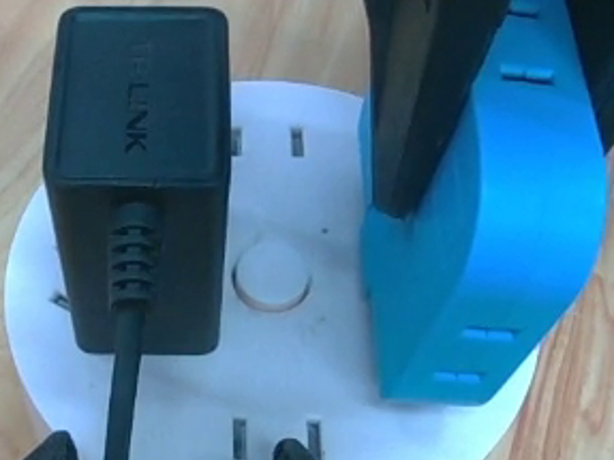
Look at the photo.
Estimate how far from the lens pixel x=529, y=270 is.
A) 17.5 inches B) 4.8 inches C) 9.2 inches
B) 4.8 inches
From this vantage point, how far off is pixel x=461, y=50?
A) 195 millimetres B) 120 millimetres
B) 120 millimetres
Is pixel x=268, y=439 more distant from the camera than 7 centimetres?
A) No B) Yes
B) Yes
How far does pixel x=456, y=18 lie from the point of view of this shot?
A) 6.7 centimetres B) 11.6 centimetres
B) 11.6 centimetres
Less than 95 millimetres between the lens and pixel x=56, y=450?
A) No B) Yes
A) No
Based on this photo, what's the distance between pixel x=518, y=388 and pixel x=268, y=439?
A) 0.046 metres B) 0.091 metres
A) 0.046 metres
